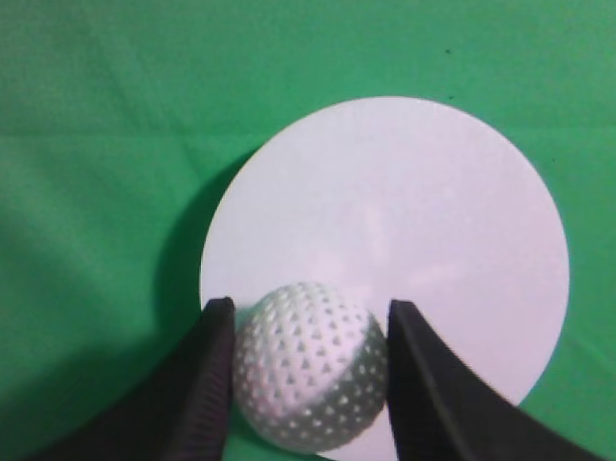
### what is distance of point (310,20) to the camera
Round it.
0.17 metres

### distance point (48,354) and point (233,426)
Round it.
0.08 metres

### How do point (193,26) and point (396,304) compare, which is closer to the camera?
Point (396,304)

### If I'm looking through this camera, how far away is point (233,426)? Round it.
0.18 metres

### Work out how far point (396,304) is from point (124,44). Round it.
0.14 metres

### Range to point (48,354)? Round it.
0.19 metres

